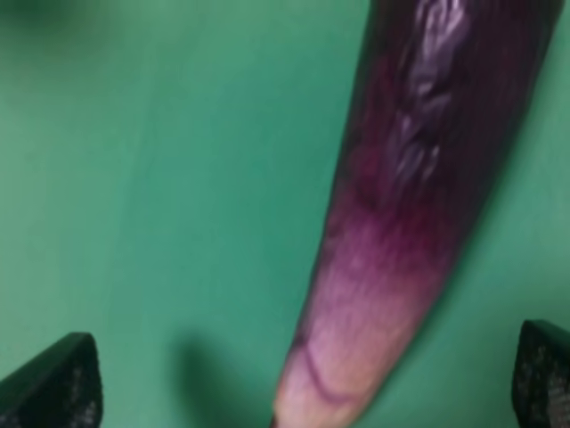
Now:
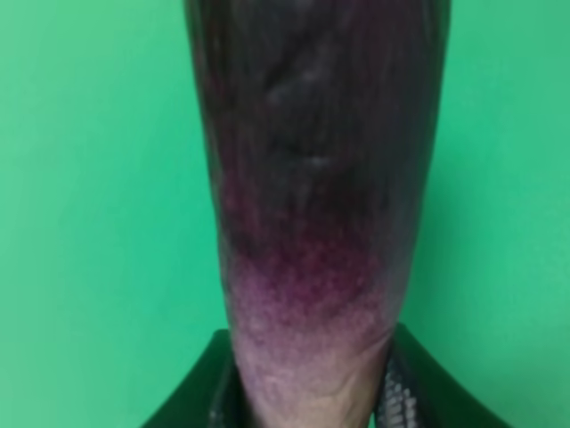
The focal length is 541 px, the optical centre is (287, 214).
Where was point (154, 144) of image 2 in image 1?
out of view
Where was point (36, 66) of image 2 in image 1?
out of view
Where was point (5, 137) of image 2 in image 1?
out of view
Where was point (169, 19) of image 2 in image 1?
out of view
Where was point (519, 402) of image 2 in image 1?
out of view
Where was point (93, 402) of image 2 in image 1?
out of view
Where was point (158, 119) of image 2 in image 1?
out of view
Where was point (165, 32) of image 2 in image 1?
out of view
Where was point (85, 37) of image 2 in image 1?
out of view
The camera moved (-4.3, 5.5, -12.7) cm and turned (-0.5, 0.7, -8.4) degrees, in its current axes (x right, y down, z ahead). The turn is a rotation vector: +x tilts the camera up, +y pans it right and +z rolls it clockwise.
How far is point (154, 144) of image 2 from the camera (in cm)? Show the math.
Same point in image 1: out of view, so can't triangulate
Estimated depth ≈ 29.0 cm
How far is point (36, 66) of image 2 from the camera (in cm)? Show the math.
Same point in image 1: out of view, so can't triangulate
Estimated depth ≈ 28.0 cm
